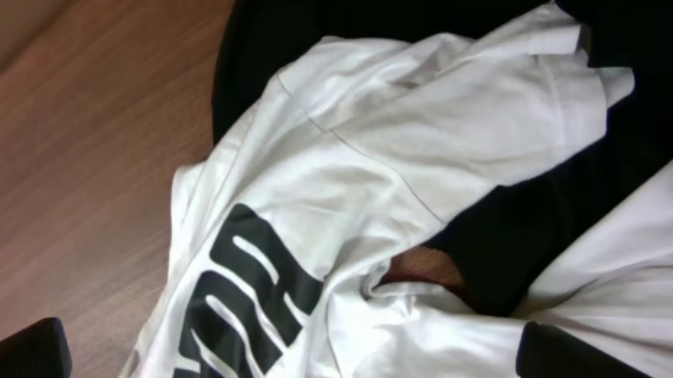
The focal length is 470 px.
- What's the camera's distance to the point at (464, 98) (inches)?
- Estimated at 10 in.
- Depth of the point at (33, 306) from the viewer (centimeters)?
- Roughly 39 cm.
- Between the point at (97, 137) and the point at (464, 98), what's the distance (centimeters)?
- About 29 cm.
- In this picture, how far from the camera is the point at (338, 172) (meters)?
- I'd estimate 0.28 m.
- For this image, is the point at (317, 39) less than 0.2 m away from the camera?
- No
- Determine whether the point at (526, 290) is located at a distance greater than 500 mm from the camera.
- No
